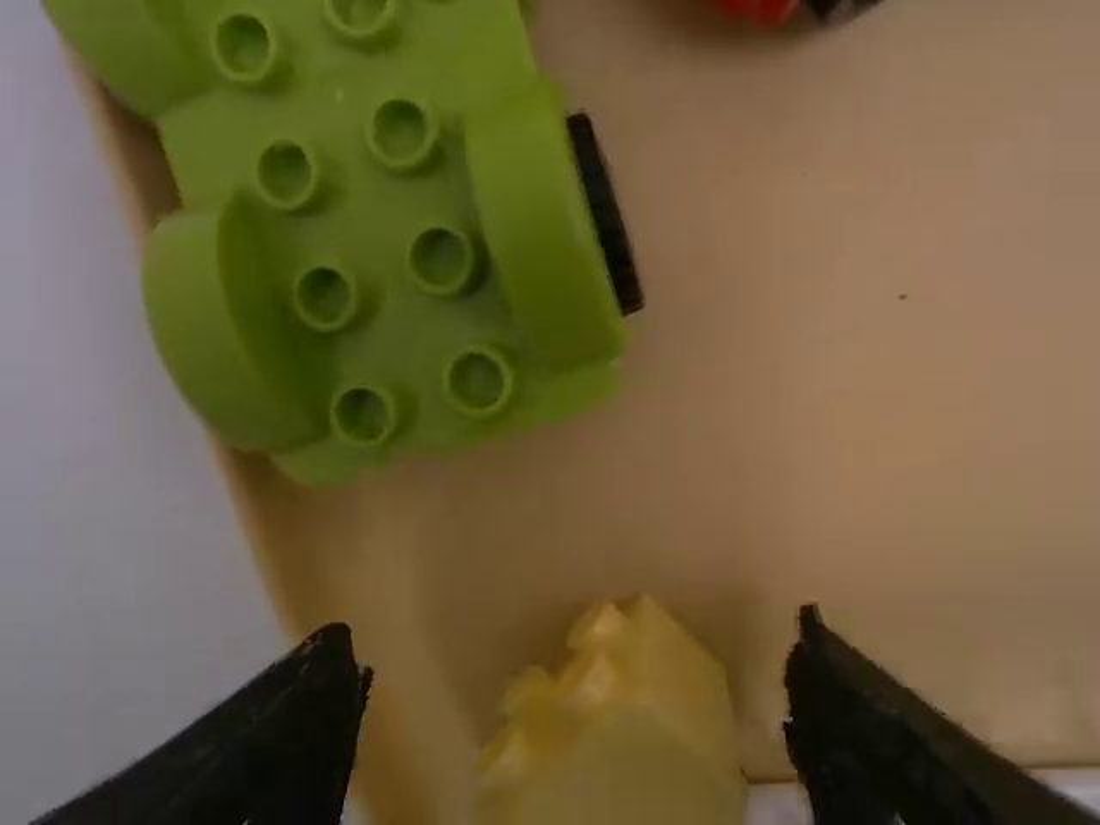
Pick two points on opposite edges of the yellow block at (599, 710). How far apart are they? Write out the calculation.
Actual size ≈ 3.6 cm
Edge pixels: (501, 710), (731, 710)
Size in pixels = 731 − 501 = 230 px
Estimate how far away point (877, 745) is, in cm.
6.7
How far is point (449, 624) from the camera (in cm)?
11.9
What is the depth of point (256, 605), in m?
0.125
